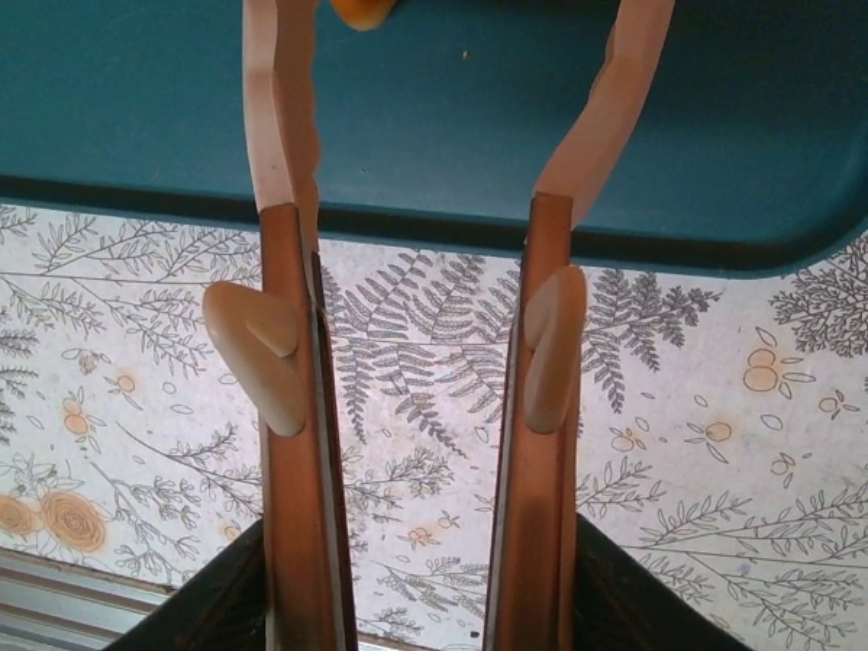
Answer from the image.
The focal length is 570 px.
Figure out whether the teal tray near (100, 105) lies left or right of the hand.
left

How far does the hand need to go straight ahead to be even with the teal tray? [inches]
5.9

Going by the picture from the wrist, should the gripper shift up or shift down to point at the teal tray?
up

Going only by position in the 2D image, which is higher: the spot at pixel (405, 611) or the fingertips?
the fingertips

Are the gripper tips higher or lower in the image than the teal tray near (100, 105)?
lower

